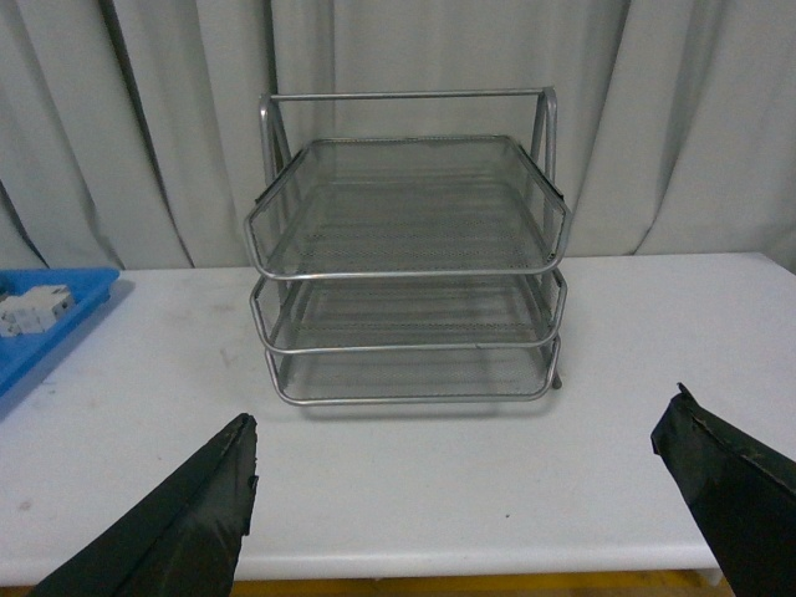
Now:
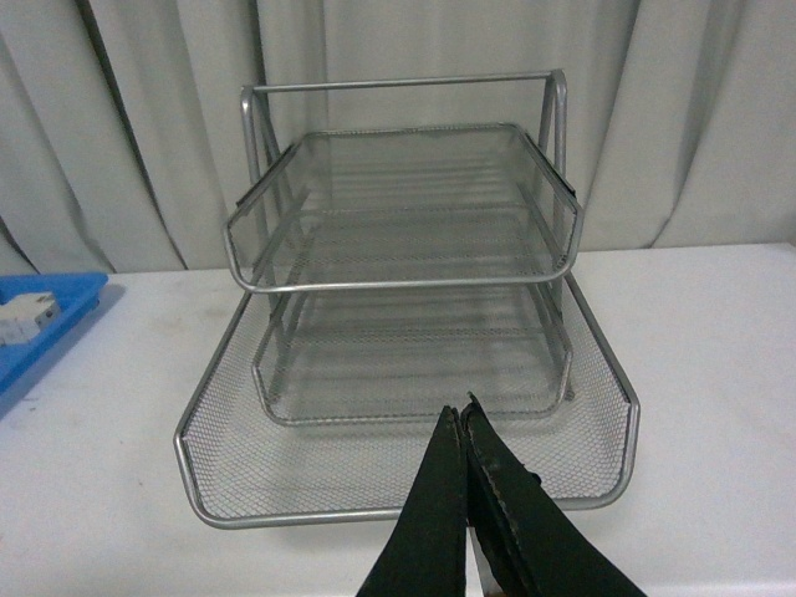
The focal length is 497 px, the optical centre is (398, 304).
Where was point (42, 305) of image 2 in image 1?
[58, 296]
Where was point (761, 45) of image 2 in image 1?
[731, 70]
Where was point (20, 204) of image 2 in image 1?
[38, 200]
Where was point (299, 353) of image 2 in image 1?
[305, 342]
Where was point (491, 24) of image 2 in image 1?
[488, 43]
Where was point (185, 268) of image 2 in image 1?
[192, 265]
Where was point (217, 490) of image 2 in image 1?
hidden
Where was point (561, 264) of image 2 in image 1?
[550, 258]
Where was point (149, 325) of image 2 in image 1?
[160, 317]
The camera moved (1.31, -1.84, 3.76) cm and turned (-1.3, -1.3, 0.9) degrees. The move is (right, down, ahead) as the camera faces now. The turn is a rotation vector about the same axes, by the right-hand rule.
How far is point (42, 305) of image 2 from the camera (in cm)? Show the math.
Match in image 1: (58, 296)
Lens distortion: small
Without the rotation = (58, 296) rotated by (1.3, 1.3, -0.9) degrees = (74, 290)
Shift in x = 74 − 42 = 32 px
Pixels from centre = 74 − 398 = -324 px
Depth = (focal length × move right − pixels from centre × move ahead) ÷ shift = (497 × 1.31 − (-324) × 3.76) ÷ 32 = (651.07 − (-1218.24)) ÷ 32 = 1869.31 ÷ 32 = 58.4 cm
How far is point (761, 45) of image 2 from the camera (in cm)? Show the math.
Match in image 1: (731, 70)
Lens distortion: small
Without the rotation = (731, 70) rotated by (1.3, 1.3, -0.9) degrees = (748, 47)
Shift in x = 748 − 761 = -13 px
Pixels from centre = 748 − 398 = 350 px
Depth = (focal length × move right − pixels from centre × move ahead) ÷ shift = (497 × 1.31 − 350 × 3.76) ÷ (-13) = (651.07 − 1316) ÷ (-13) = -664.93 ÷ (-13) = 51.1 cm
